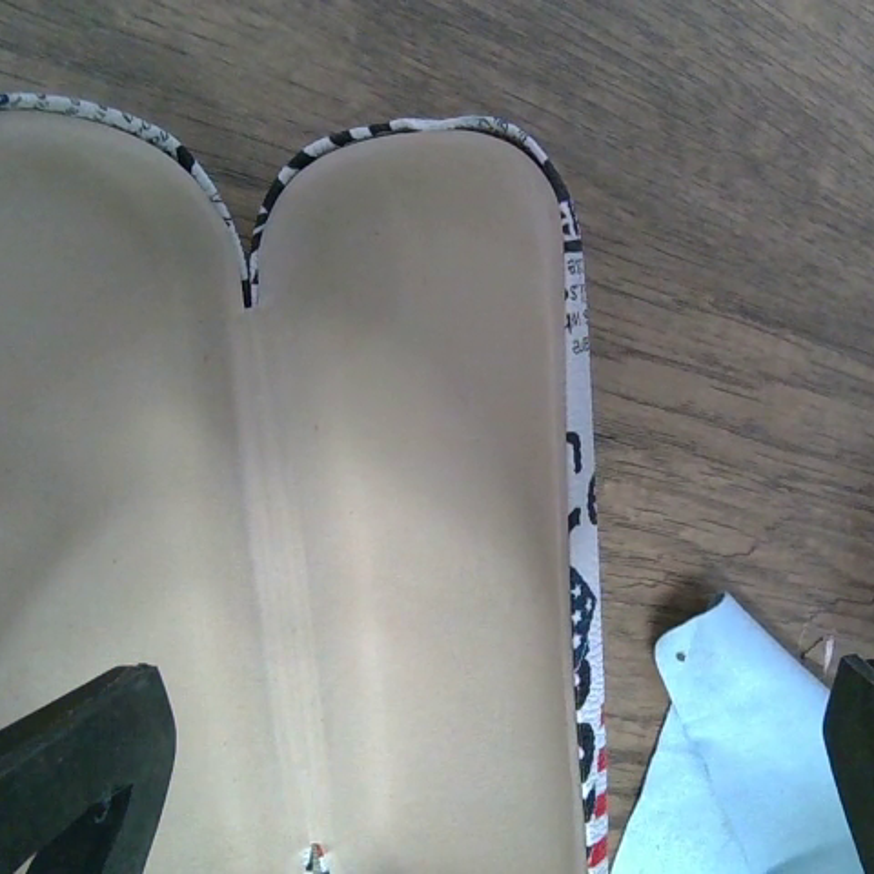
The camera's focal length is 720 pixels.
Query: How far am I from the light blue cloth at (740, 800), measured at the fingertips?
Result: about 12.9 centimetres
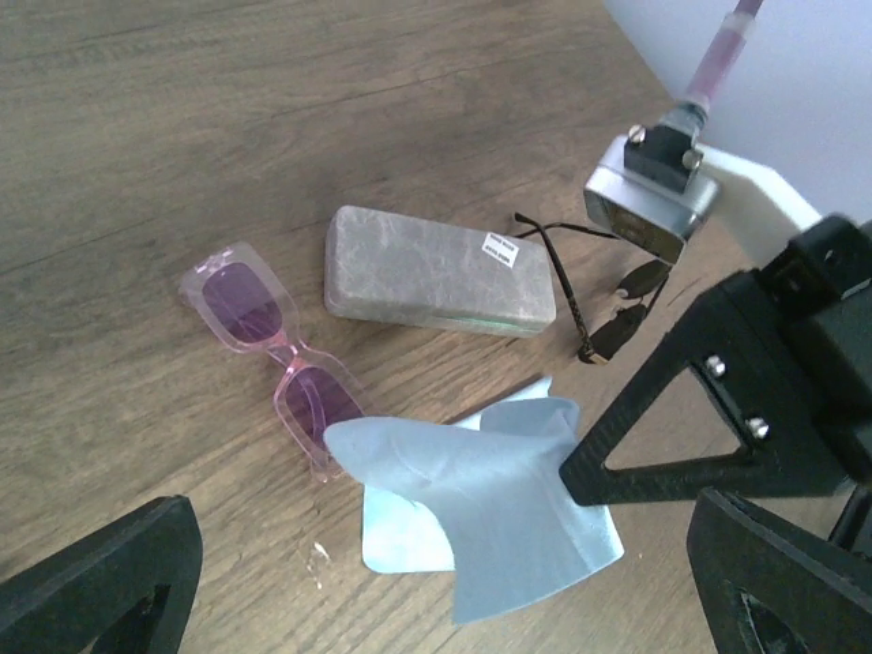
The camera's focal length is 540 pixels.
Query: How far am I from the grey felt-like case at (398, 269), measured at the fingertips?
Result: about 25.7 centimetres
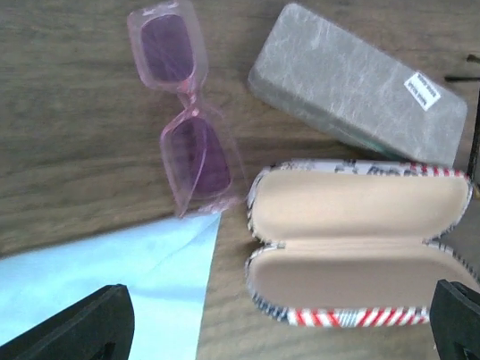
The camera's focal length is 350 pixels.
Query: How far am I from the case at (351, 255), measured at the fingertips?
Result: about 16.8 centimetres
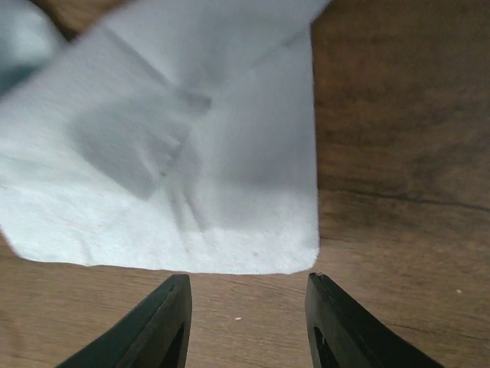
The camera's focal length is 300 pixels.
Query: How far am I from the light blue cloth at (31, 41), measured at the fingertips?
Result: about 10.0 centimetres
